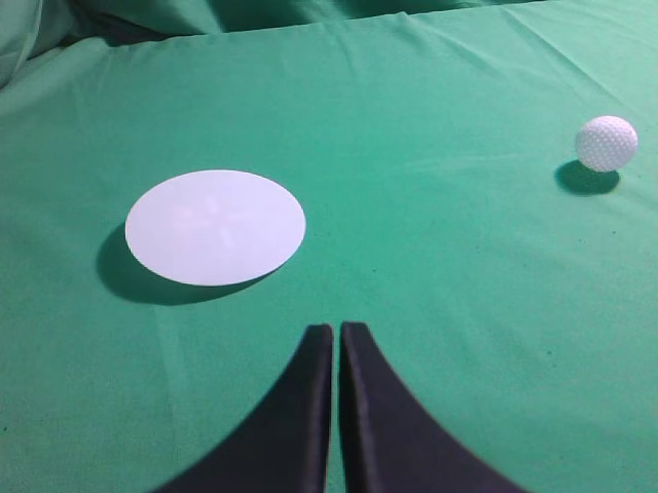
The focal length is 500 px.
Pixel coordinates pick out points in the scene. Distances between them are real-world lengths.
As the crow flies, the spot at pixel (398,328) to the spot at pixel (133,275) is 17 centimetres.
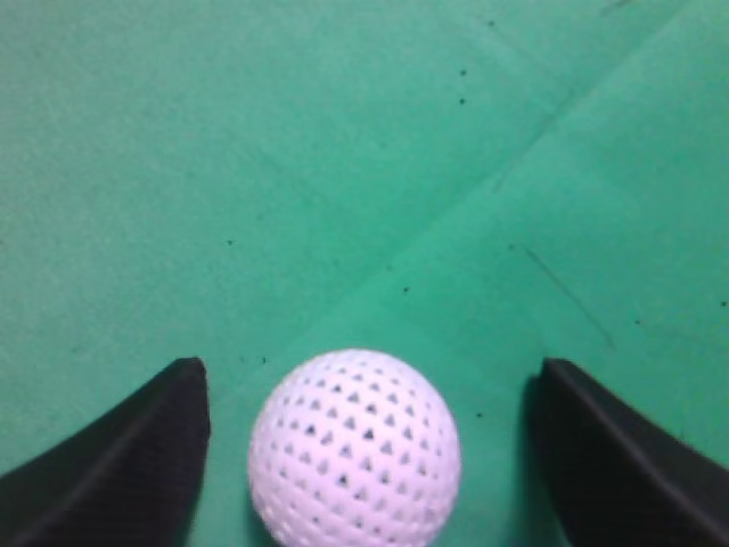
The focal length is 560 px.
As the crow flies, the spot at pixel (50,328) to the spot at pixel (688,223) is 15 centimetres.
